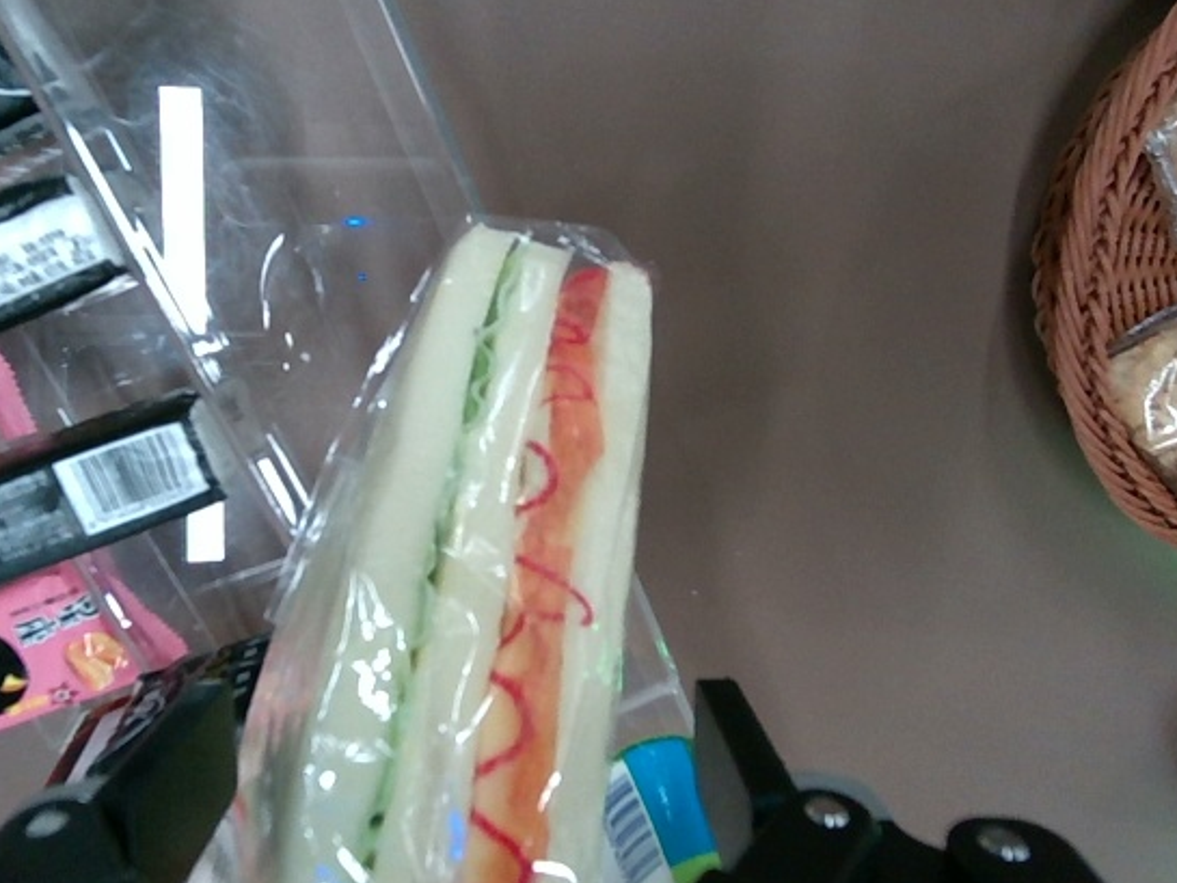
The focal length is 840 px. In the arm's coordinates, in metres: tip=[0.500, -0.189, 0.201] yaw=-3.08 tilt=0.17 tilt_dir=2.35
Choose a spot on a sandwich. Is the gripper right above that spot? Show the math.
Sandwich: at (482, 644)
Where the gripper would land: (471, 692)
Offset right in the image ~ 0.002 m
Offset up in the image ~ 0.019 m
Image right, in the arm's axes = (cos(yaw), sin(yaw)) = (cos(-3.08), sin(-3.08)) = (-0.998, -0.062)
Image up, in the arm's axes = (-sin(yaw), cos(yaw)) = (0.062, -0.998)
Move = offset right * image right + offset up * image up = 0.002 * (-0.998, -0.062) + 0.019 * (0.062, -0.998) = (-0.001, -0.019) m
New position = tip + move = (0.500, -0.189) + (-0.001, -0.019) = (0.499, -0.208) m
Distance to move = sqrt((-0.001)**2 + (-0.019)**2) = 0.019 m
Lined up (within 0.02 m)? 0.019 < 0.02, so yes
